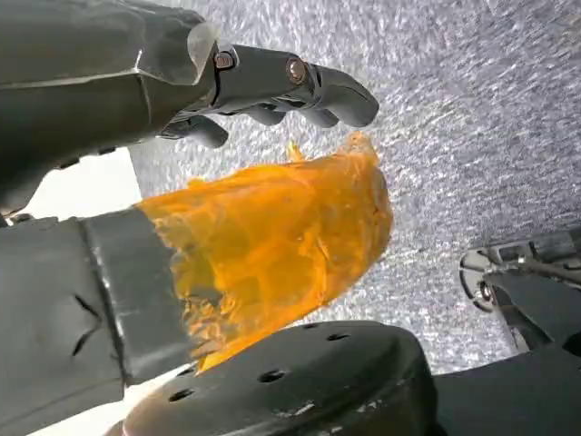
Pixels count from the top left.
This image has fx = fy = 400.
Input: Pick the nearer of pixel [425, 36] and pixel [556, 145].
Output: Pixel [556, 145]
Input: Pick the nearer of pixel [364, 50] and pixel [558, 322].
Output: Pixel [558, 322]
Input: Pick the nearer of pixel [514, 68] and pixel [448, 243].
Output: Pixel [514, 68]
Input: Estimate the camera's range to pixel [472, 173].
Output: 20.5 inches
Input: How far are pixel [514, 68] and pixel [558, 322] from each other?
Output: 14.2 inches
